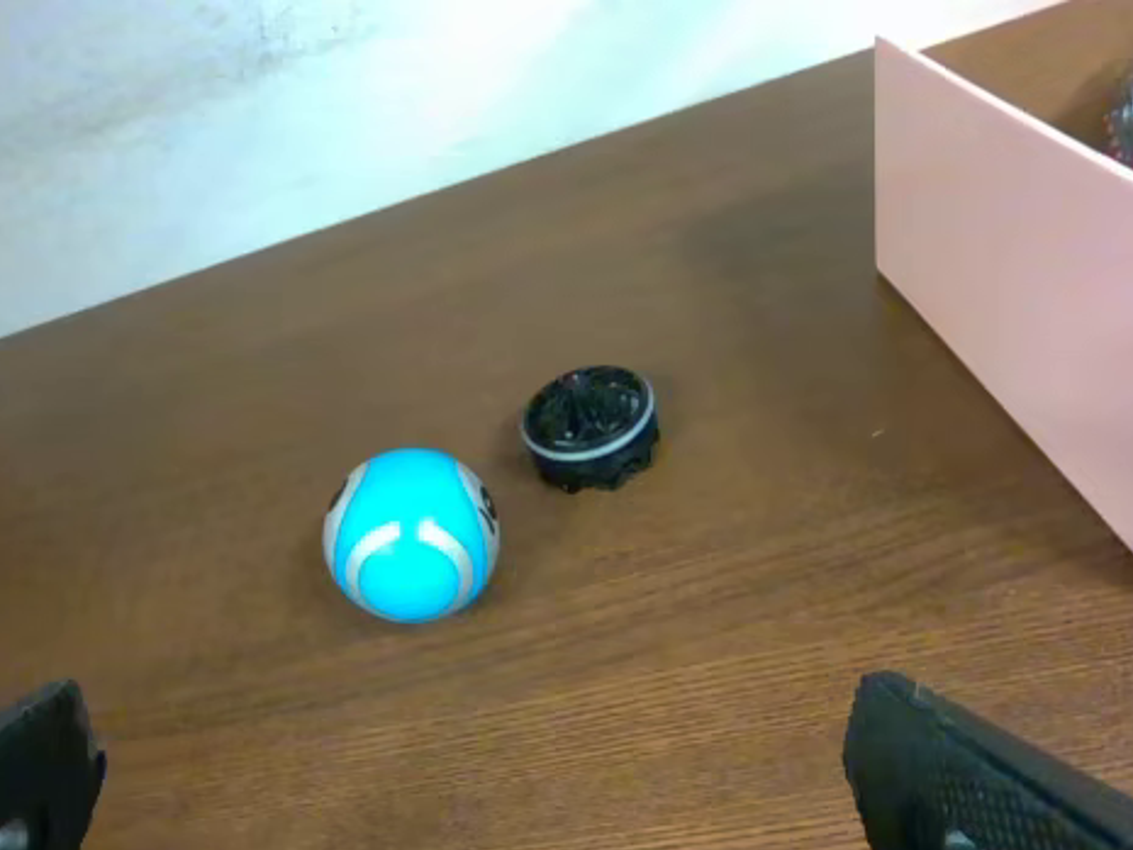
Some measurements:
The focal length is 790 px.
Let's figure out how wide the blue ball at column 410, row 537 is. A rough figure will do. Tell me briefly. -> Just about 6 centimeters.
